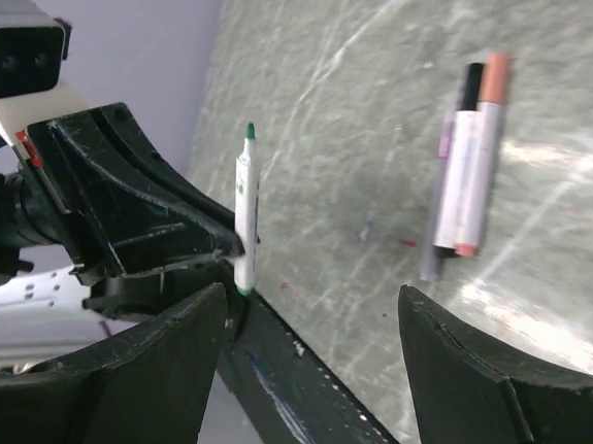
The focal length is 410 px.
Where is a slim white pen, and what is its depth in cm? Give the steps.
Pixel: (466, 115)
Endpoints: (443, 248), (475, 63)
Size in pixels = √((475 - 443)² + (248 - 63)²) = 188 px
Real size ≈ 11.7 cm
Depth = focal length · real size / size in pixels = 410 · 11.7 / 188 = 25.5 cm
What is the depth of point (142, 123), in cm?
69.1
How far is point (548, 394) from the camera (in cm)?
4.9
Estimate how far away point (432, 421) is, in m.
0.102
